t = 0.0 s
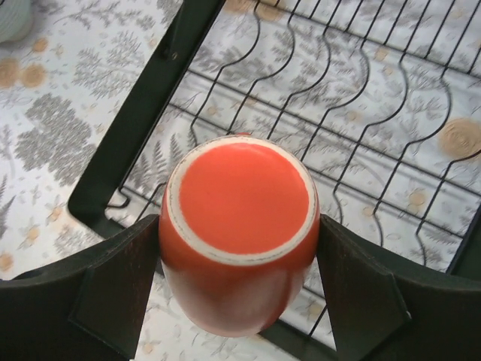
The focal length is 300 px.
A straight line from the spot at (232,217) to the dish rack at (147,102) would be 185 mm long.
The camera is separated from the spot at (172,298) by 280 mm.
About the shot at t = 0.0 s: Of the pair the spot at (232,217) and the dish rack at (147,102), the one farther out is the dish rack at (147,102).
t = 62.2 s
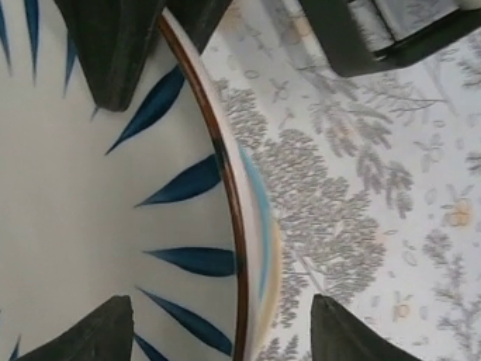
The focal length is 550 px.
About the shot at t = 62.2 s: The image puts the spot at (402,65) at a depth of 239 mm.
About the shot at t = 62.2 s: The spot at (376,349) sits 98 mm from the camera.
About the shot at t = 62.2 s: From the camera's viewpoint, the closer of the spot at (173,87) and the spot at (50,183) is the spot at (173,87).
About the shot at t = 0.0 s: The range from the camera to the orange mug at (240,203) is 111 mm.
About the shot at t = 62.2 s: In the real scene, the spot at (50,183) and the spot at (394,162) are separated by 198 mm, point to point.
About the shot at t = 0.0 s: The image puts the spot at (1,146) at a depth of 336 mm.
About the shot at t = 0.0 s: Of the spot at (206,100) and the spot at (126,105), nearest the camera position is the spot at (126,105).
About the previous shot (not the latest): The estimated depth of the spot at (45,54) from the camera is 344 mm.
